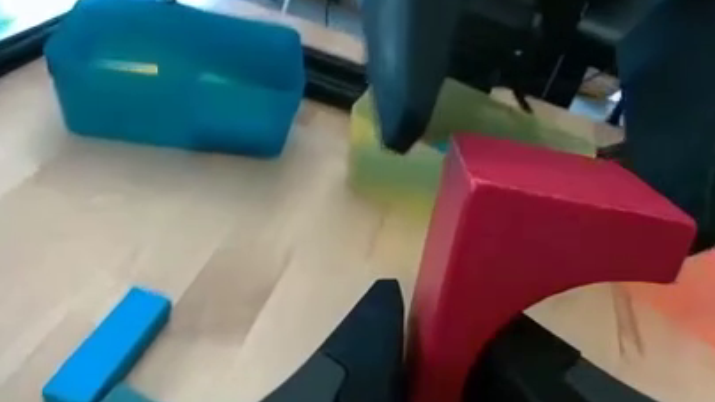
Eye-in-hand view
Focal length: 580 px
[request] Estimate, in the real 3D scene, the distance from the surface at x=558, y=392 to the surface at x=193, y=105. Reply in plain English.
[reply] Close to 0.405 m.
[request] Check: the surface at x=701, y=284 nearer than 0.98 m to camera? Return a boolean.
[reply] true
[request] Quick one: depth of the surface at x=714, y=15? Reply in plain English.
[reply] Close to 0.110 m.
